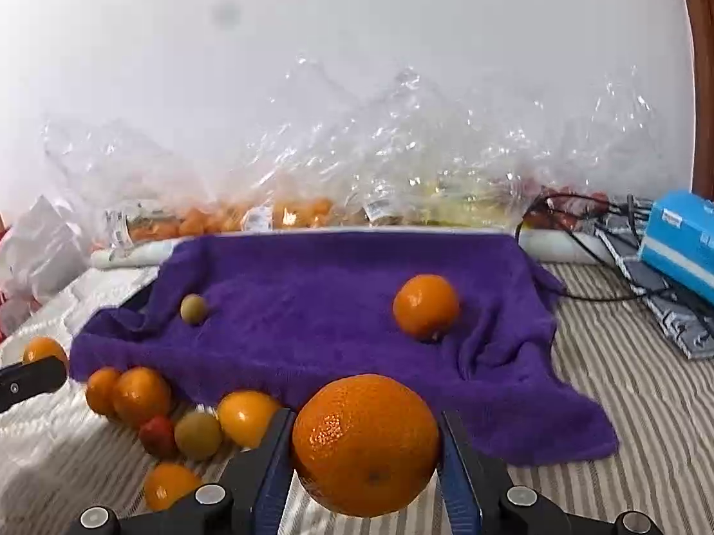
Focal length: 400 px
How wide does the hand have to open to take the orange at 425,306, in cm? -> ~4.2 centimeters
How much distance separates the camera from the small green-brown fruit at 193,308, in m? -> ~0.315 meters
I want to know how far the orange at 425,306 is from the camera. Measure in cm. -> ~24.9 centimeters
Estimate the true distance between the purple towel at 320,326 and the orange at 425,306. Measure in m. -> ~0.089 meters
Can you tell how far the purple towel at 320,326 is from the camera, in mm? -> ~301 millimeters
